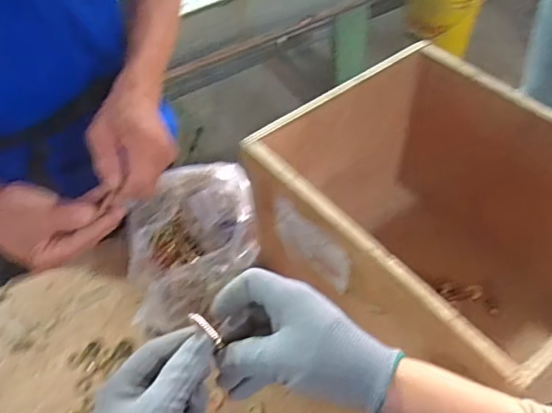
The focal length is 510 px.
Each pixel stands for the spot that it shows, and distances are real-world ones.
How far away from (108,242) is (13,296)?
140 mm

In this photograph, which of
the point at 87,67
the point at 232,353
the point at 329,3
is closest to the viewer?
the point at 232,353

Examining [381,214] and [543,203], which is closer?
[543,203]

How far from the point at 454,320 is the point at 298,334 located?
11.9 cm

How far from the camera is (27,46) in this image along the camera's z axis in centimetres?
55.0

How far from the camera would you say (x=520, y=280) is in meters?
0.657

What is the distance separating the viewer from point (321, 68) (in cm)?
220.6

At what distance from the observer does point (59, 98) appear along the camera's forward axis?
614 millimetres

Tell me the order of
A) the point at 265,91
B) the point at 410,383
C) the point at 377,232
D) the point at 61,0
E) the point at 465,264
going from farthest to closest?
the point at 265,91, the point at 377,232, the point at 465,264, the point at 61,0, the point at 410,383

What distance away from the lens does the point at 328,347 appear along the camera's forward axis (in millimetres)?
331

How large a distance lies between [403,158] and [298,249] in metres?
0.286

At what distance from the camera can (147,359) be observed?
362mm

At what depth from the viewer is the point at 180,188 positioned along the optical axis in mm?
722

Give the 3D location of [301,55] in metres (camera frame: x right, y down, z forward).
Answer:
(0.109, -0.639, 2.158)

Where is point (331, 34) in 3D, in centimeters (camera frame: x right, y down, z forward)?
(20.5, -63.2, 187.7)

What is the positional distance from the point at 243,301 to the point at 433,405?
0.480ft

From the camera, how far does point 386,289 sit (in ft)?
1.395

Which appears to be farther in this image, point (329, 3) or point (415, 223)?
point (329, 3)

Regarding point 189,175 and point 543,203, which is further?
point 189,175

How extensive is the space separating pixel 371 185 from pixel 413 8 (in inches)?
74.37

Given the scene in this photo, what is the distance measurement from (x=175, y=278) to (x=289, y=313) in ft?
1.064

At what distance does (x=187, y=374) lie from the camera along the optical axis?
1.122 ft

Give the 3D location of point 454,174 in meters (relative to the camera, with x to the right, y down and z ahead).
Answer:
(0.235, -0.042, 0.673)
